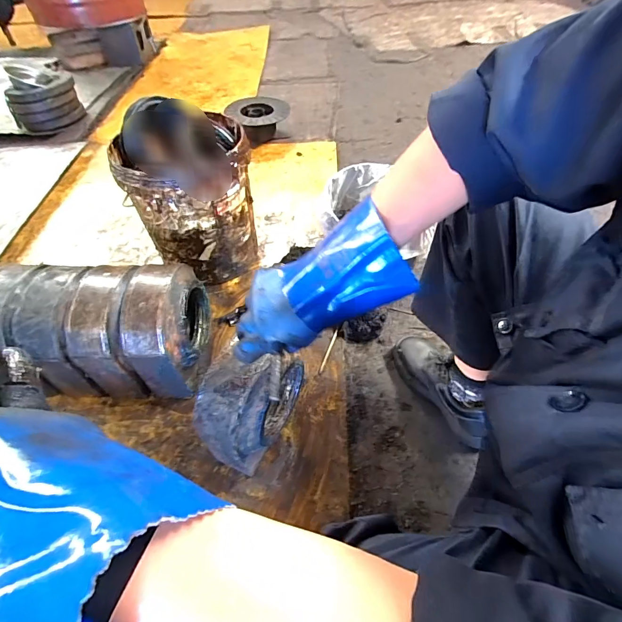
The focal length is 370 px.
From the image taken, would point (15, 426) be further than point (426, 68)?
No

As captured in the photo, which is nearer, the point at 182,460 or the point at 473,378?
the point at 473,378

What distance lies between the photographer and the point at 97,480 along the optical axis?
16.0cm

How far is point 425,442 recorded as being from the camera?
2.412 feet

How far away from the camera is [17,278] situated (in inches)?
27.53

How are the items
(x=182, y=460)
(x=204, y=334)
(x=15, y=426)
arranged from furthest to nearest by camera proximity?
(x=204, y=334), (x=182, y=460), (x=15, y=426)

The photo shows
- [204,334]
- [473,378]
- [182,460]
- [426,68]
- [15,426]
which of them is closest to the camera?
[15,426]

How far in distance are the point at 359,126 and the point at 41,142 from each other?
1327mm

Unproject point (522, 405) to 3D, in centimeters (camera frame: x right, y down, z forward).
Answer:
(16.2, 7.2, 28.1)

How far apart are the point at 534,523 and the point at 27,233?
1433mm

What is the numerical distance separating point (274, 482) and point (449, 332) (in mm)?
427

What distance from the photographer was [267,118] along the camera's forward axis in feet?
4.903

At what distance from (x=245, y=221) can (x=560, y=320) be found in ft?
2.606

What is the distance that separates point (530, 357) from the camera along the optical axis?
0.344 metres

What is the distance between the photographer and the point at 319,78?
209.8cm

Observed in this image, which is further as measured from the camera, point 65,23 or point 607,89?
point 65,23

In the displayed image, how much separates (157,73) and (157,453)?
212.8 centimetres

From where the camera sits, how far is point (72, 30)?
1.878 meters

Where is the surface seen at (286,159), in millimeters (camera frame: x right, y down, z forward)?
(-98, -603, 1453)

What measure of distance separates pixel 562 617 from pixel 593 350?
0.561 ft

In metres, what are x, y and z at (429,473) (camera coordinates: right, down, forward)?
(0.225, 0.310, 0.699)

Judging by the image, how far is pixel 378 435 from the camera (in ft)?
2.453

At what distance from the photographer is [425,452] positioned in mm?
724
